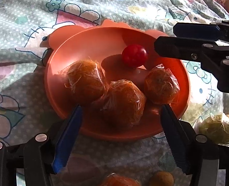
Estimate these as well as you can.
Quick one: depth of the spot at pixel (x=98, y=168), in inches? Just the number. 5.0
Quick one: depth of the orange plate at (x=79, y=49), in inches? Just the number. 6.8
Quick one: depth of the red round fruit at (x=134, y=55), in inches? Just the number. 6.9
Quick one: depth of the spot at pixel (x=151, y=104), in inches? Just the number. 6.5
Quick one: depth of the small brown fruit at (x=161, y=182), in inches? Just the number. 5.0
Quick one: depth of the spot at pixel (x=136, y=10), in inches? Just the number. 9.3
